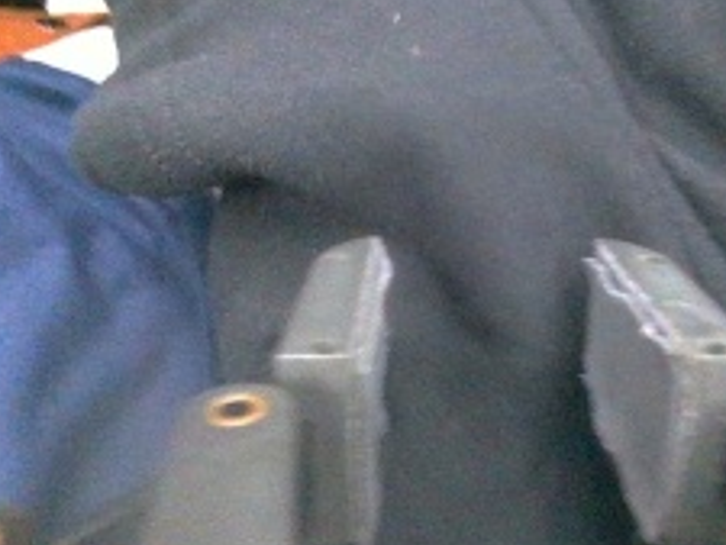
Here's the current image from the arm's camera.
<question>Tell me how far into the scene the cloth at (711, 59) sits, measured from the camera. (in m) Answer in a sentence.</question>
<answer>The cloth at (711, 59) has a depth from the camera of 0.141 meters.</answer>
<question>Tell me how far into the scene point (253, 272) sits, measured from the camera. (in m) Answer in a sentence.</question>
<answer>Point (253, 272) has a depth from the camera of 0.139 meters.</answer>
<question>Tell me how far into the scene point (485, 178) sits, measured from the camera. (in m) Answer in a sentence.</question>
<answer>Point (485, 178) has a depth from the camera of 0.122 meters.</answer>
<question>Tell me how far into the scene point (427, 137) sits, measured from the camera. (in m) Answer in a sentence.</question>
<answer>Point (427, 137) has a depth from the camera of 0.122 meters.</answer>
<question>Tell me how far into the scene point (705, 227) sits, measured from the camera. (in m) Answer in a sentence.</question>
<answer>Point (705, 227) has a depth from the camera of 0.129 meters.</answer>
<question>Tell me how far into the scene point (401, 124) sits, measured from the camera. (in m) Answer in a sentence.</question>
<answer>Point (401, 124) has a depth from the camera of 0.123 meters.</answer>
